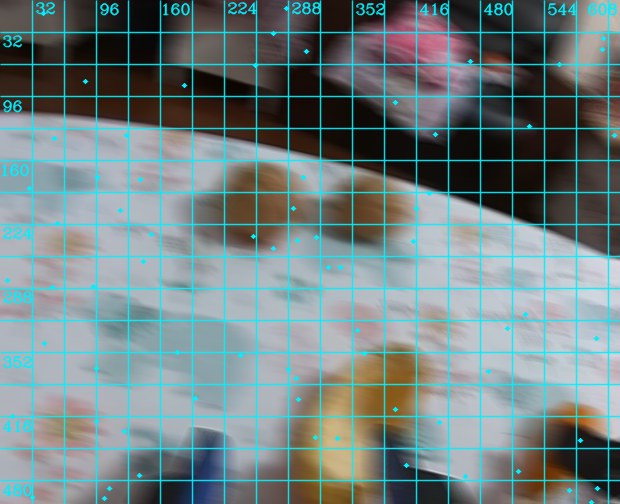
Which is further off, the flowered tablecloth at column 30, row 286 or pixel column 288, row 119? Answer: pixel column 288, row 119
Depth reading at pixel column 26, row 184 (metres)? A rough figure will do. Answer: 0.19
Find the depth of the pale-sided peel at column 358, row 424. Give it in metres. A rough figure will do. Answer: 0.14
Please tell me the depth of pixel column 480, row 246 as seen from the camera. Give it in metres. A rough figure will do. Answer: 0.27
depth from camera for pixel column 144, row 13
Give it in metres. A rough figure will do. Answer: 1.70
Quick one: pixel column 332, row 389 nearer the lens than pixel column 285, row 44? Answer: yes
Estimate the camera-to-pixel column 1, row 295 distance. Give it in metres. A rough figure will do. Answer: 0.15
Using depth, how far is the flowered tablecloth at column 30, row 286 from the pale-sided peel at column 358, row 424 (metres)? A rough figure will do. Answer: 0.14
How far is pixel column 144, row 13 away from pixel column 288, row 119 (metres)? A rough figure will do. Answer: 0.95
